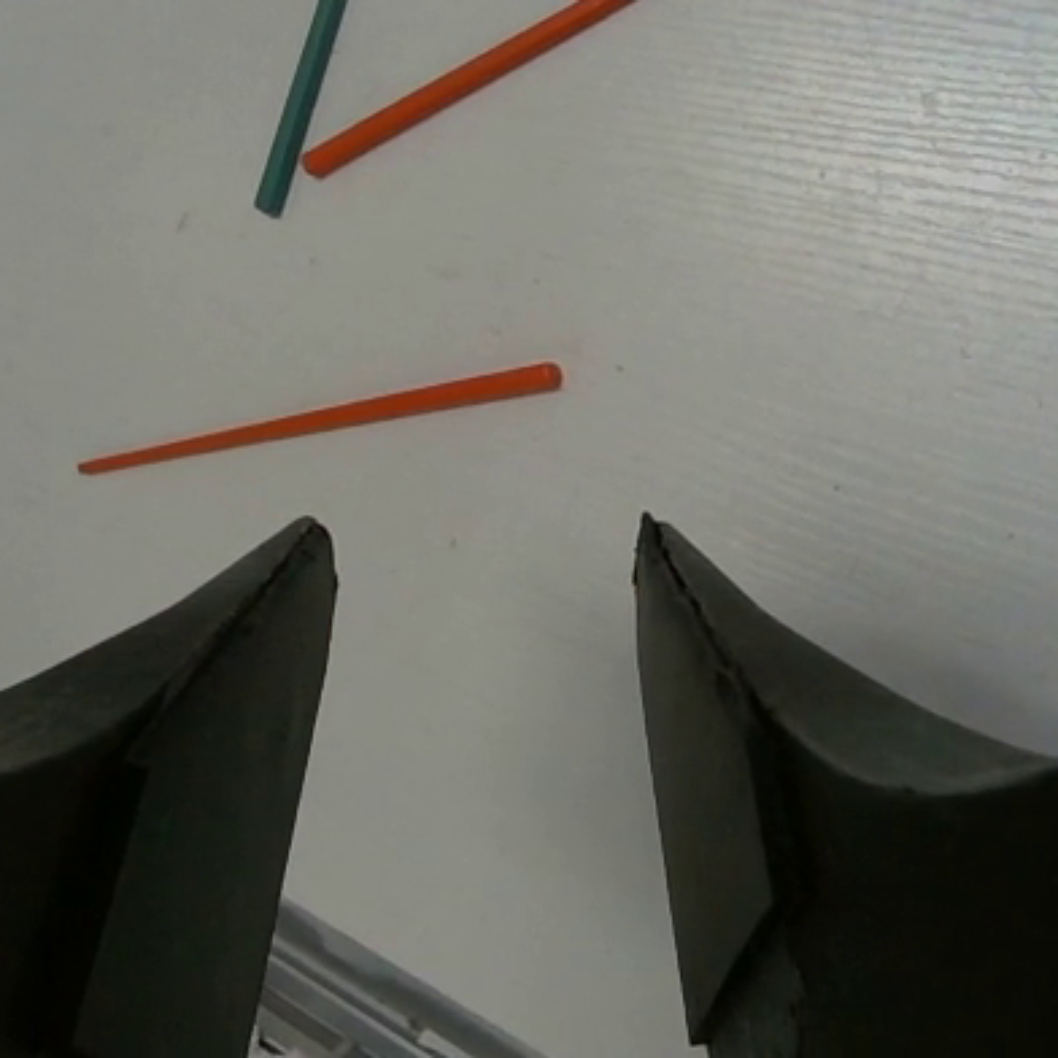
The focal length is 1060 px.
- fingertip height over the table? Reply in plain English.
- I'd estimate 5.4 inches.
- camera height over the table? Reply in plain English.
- The camera is at 10.5 inches.
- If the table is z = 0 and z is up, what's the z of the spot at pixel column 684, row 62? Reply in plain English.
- It's 0.0 inches up.
